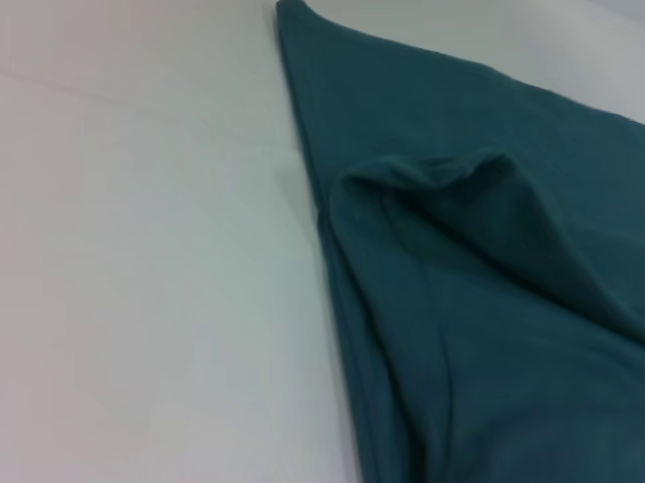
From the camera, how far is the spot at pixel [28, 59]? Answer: Approx. 29.2 cm
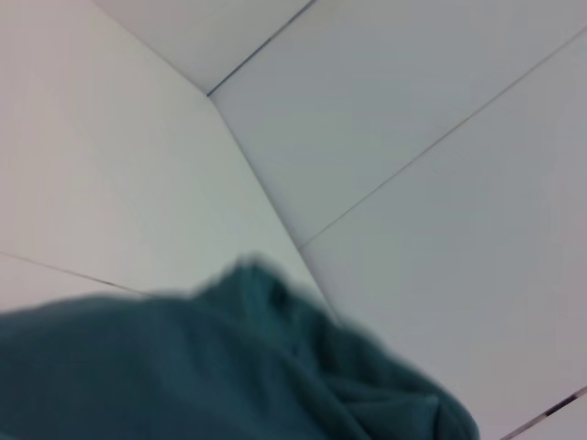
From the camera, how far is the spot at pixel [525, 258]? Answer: Approx. 72.4 cm
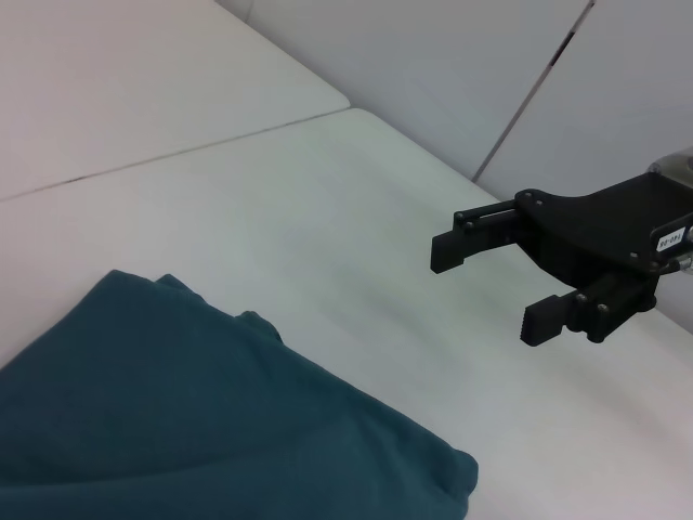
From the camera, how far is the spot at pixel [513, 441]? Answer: Approx. 46.8 cm
